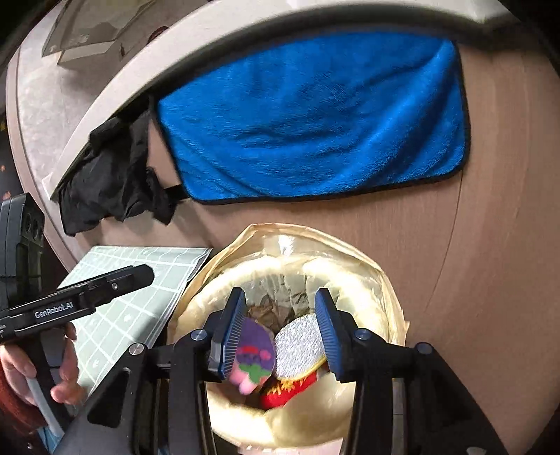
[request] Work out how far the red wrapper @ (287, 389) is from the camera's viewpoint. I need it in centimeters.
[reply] 21.5 cm or so.
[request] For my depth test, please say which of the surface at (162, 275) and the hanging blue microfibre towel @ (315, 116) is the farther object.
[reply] My answer is the surface at (162, 275).
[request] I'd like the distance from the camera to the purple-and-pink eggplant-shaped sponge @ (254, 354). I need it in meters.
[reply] 0.227 m, roughly.
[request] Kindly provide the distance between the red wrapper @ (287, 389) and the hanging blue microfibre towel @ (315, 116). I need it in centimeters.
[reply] 30.4 cm or so.
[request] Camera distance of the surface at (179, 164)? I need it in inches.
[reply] Depth: 10.1 in.
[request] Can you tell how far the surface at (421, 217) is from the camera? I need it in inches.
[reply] It's roughly 8.3 in from the lens.
